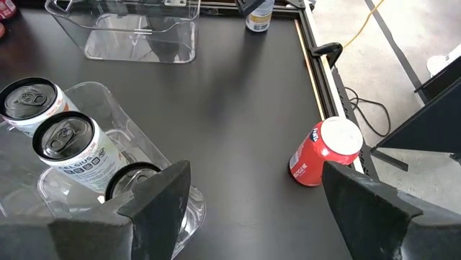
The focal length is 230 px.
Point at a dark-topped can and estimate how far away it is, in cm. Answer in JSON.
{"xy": [73, 145], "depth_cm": 22.0}
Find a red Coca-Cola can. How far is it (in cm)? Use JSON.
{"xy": [333, 141], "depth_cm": 28.5}
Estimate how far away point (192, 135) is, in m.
0.41
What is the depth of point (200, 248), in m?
0.33
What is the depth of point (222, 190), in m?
0.37
